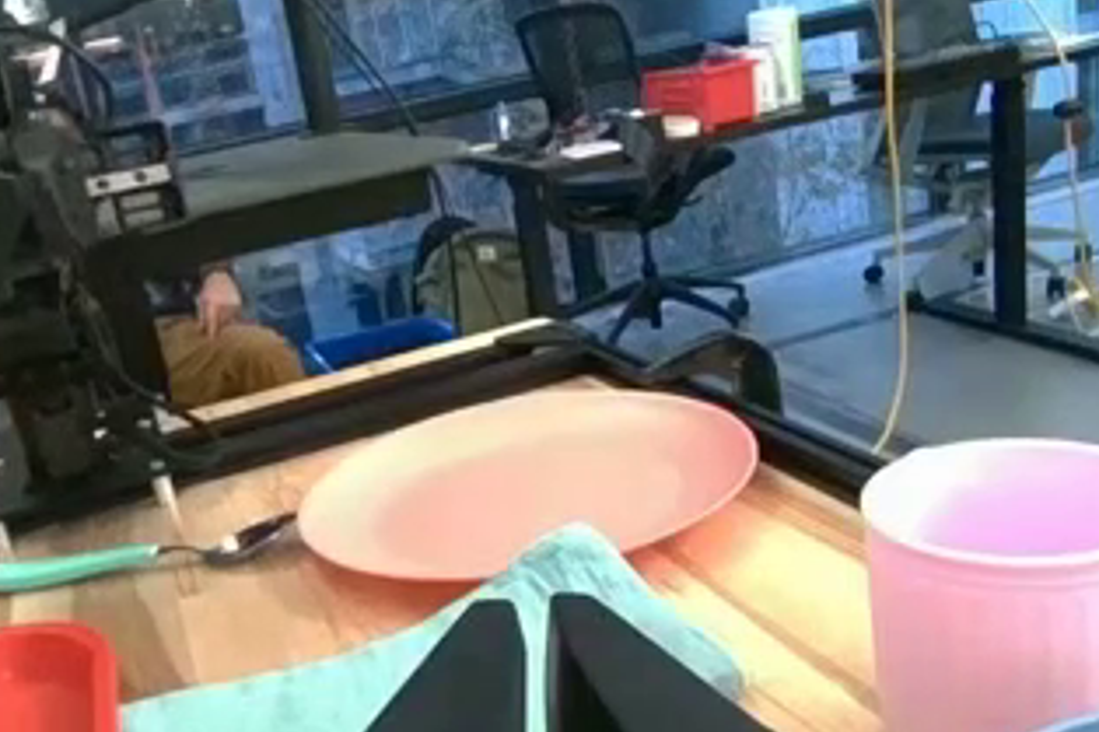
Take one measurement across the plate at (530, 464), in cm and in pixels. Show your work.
Real span ≈ 24.8 cm
Edges: (301, 526), (755, 439)
Apparent span = sqrt((755 - 301)^2 + (526 - 439)^2) = 462 px
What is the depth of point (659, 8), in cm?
400.3
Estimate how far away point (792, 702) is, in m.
0.410
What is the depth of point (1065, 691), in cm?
31.5
